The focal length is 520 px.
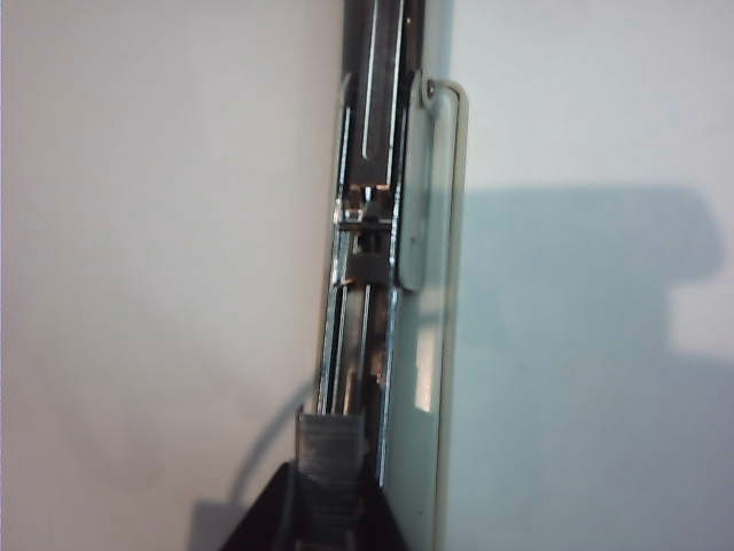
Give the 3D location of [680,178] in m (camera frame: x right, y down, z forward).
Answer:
(0.076, -0.024, 0.131)

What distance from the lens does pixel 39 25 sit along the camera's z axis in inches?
7.34

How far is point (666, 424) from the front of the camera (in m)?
0.127

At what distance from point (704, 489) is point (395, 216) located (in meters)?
0.098

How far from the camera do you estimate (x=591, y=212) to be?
0.444 ft

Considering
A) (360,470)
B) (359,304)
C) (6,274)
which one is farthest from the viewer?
(6,274)

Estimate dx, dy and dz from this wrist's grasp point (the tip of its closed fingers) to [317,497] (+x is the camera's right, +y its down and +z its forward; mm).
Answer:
(-2, 4, 2)

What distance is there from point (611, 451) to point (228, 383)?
0.106 metres

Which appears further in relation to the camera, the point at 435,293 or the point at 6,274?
the point at 6,274

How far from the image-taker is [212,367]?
6.23 inches

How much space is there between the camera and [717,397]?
125 millimetres

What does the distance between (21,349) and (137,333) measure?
0.150ft

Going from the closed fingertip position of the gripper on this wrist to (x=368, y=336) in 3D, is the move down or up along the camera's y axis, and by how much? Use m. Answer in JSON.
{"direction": "up", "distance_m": 0.023}

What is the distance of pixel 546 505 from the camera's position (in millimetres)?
132

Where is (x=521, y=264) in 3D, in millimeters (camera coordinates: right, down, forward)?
(39, -2, 139)

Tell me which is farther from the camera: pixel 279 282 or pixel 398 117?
pixel 279 282

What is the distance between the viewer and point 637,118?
0.134m

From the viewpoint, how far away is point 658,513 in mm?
126

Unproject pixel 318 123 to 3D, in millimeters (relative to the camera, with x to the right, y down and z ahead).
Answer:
(-17, -45, 156)

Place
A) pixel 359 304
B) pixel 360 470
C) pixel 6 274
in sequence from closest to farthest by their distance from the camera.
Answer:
pixel 360 470 < pixel 359 304 < pixel 6 274

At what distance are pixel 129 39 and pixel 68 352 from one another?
0.106 metres

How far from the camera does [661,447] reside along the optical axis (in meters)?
0.127

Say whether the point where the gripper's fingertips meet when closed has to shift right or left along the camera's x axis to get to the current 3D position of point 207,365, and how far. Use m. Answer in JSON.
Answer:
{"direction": "left", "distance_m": 0.042}

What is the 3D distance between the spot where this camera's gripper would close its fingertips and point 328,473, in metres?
0.002

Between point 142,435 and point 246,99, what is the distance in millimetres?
109

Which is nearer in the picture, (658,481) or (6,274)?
(658,481)

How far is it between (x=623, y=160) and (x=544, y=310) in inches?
1.71
